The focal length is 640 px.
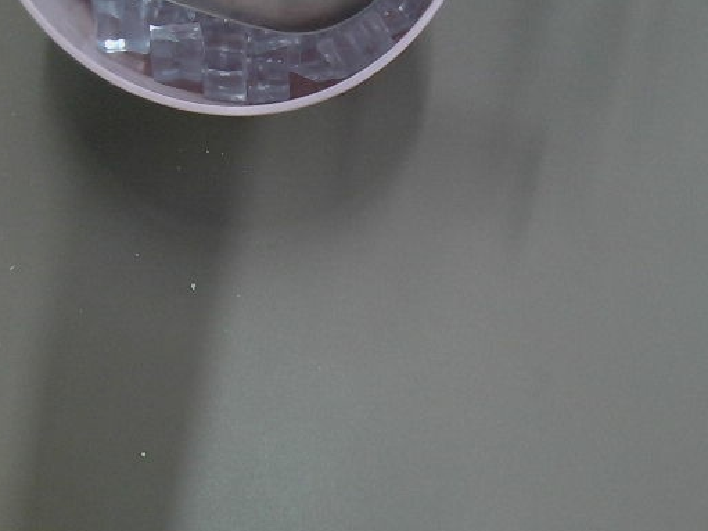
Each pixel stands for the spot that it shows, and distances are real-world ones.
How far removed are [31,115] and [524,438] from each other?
0.33 metres

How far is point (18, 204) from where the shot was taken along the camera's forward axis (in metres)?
0.35

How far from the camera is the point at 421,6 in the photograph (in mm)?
271

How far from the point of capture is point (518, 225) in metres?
0.36

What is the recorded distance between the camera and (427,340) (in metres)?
0.36

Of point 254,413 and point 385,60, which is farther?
point 254,413

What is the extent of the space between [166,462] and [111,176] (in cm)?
16.0

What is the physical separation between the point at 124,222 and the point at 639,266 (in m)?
0.29

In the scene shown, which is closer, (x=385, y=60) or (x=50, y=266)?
(x=385, y=60)

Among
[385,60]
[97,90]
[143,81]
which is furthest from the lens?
[97,90]

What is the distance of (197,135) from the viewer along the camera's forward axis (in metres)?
0.35

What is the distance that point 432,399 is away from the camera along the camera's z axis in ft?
1.19

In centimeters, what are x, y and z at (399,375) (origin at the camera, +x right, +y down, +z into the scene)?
(2.6, 6.2, 36.0)

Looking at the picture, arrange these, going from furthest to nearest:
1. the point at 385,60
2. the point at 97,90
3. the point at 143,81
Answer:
the point at 97,90 > the point at 143,81 > the point at 385,60

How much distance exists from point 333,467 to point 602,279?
0.612 ft

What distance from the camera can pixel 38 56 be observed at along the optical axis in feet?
1.14

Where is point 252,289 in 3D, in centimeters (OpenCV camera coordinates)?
(-5.6, 1.3, 35.5)

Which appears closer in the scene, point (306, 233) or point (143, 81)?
point (143, 81)

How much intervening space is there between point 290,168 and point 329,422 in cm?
14.3

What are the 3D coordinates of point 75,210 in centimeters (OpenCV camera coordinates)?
(-15.0, -3.0, 35.0)

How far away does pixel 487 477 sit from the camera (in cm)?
36.4

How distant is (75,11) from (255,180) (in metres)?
0.12

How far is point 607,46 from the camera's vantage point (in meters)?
0.36
